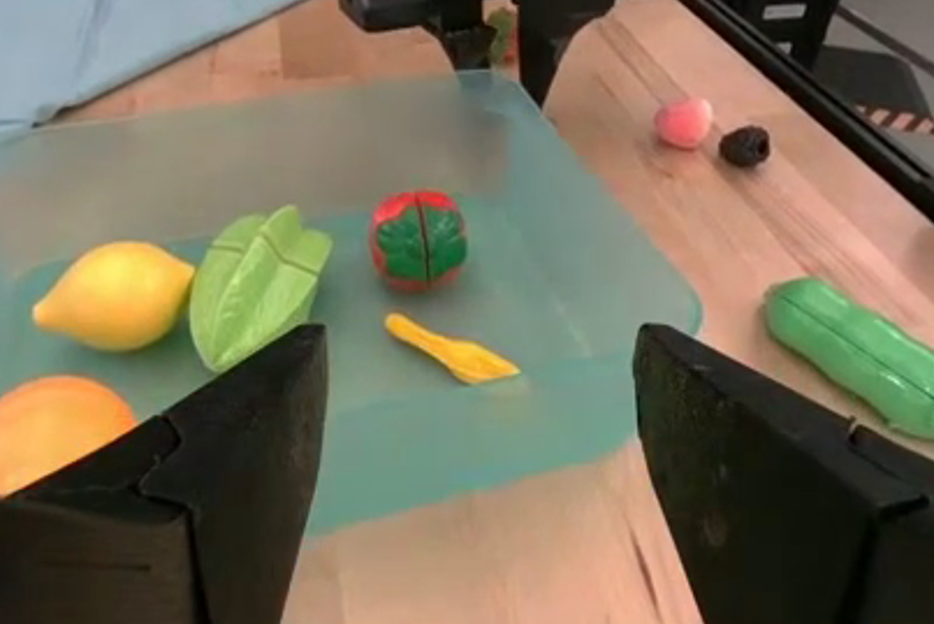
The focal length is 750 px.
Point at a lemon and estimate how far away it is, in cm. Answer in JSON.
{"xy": [114, 295], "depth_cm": 28.8}
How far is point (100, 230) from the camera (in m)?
0.35
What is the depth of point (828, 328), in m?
0.29
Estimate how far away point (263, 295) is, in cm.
29.3
